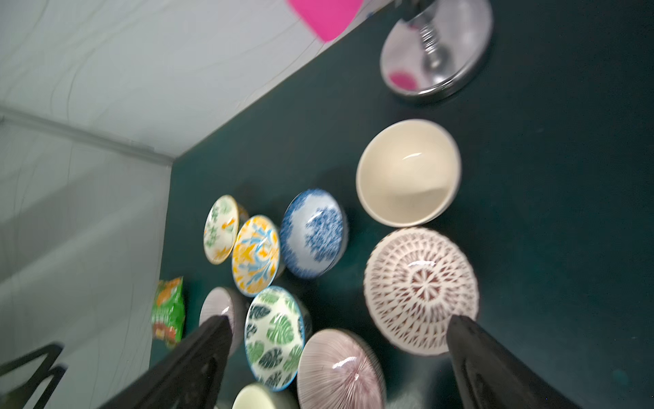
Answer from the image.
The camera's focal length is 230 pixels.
the spot at column 569, row 291 distance from viewpoint (cm): 21.1
nearer item, the spot at column 161, row 381 vs the spot at column 204, row 176: spot at column 161, row 381
the spot at column 132, row 118 minus the spot at column 171, row 301 depth (cm): 11.3
nearer the camera, the spot at column 305, row 386 or the spot at column 153, row 75: spot at column 305, row 386
